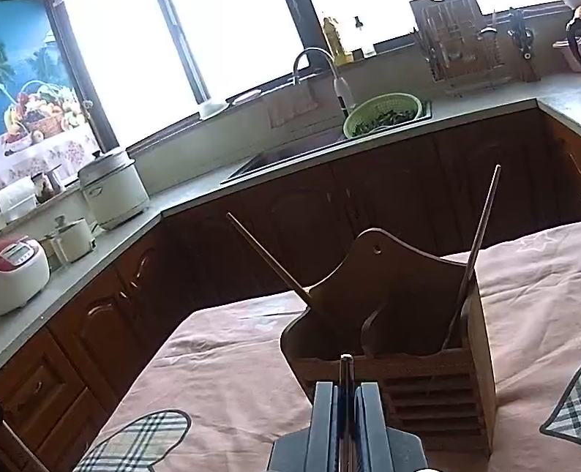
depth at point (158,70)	216.1cm
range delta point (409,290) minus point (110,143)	-202.7cm
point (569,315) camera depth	38.2cm
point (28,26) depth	192.7cm
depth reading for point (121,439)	50.6cm
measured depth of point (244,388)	51.4cm
